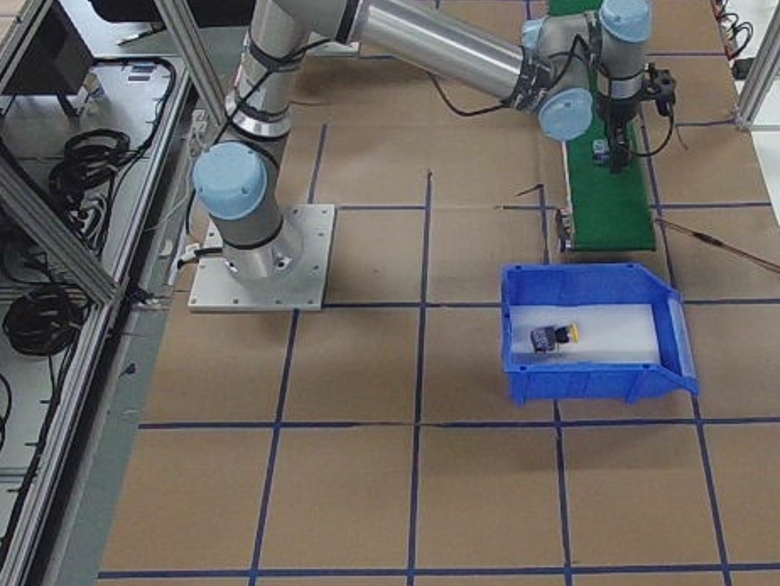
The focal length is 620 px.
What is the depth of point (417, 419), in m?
1.065
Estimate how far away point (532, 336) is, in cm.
109.6
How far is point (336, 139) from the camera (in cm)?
140.0
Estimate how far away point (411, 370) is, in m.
1.112
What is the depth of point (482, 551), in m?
0.959
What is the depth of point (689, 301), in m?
1.182
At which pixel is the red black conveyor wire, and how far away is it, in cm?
(709, 238), 125.1 cm
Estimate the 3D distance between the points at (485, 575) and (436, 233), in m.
0.661
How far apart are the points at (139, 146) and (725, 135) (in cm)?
204.6
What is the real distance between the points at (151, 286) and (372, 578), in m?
1.660
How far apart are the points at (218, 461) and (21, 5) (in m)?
1.424
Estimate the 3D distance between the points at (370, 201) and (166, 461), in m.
0.634
